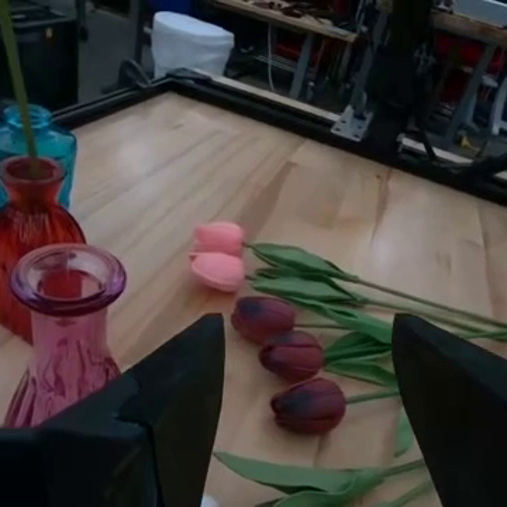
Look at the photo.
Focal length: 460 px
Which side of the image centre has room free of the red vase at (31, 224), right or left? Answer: right
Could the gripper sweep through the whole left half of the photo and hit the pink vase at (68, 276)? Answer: yes
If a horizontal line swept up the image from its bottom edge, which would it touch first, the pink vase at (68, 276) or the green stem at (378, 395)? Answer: the green stem
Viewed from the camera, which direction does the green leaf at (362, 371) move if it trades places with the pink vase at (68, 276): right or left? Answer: left
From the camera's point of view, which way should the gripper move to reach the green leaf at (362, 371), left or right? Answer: right
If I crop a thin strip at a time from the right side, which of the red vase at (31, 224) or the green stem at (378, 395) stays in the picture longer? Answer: the red vase
